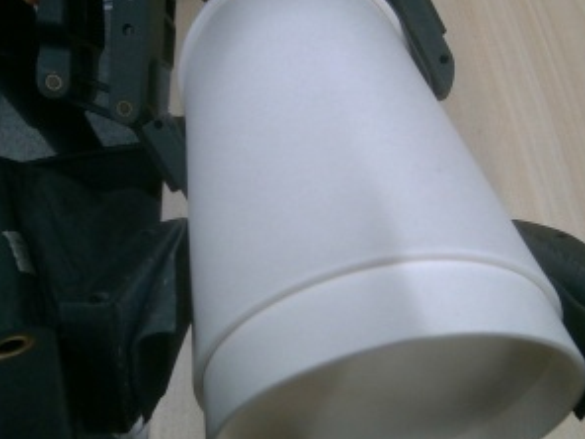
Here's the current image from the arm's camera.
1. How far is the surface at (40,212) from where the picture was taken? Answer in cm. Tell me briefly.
The surface at (40,212) is at a depth of 31.9 centimetres.
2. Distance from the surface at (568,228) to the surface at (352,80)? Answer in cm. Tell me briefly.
The surface at (352,80) and the surface at (568,228) are 17.8 centimetres apart.
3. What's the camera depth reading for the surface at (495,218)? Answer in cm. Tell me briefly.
From the lens, the surface at (495,218) is about 6.8 centimetres away.
